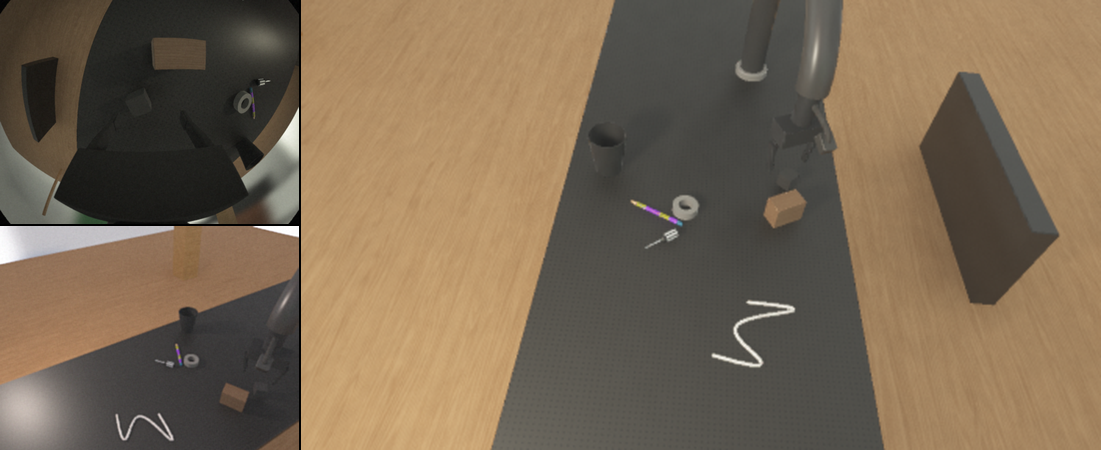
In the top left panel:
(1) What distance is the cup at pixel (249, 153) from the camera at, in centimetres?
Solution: 24.7 cm.
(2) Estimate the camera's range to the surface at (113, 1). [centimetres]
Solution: 12.0 cm.
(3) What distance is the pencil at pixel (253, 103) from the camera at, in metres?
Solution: 0.221 m.
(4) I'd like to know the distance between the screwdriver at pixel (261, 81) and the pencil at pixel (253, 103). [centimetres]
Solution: 6.8 cm.
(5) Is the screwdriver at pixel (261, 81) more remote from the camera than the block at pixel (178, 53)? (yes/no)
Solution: Yes.
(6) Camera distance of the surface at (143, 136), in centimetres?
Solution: 27.2 cm.
